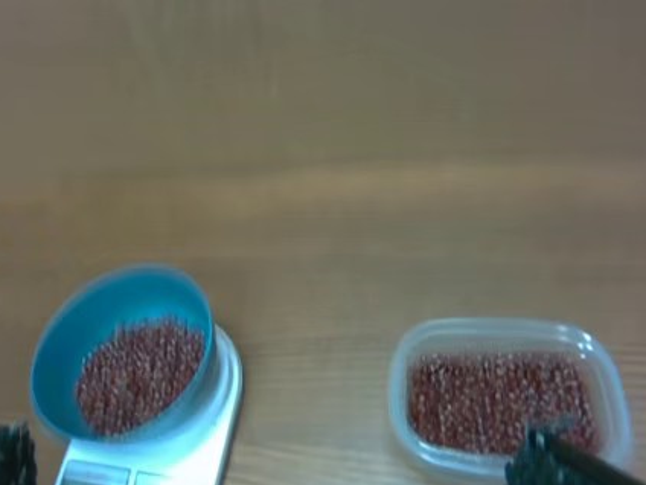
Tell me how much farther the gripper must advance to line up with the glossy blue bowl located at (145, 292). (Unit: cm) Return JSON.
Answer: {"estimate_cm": 36}
